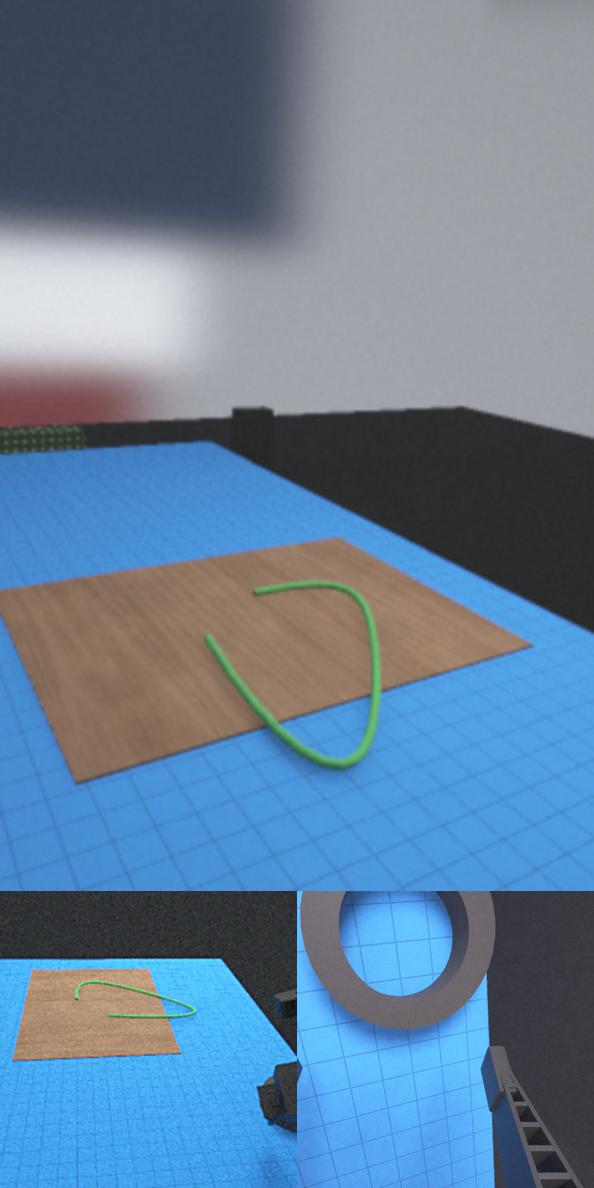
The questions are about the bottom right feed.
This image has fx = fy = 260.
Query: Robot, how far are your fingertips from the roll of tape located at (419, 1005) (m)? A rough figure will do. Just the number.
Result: 0.04
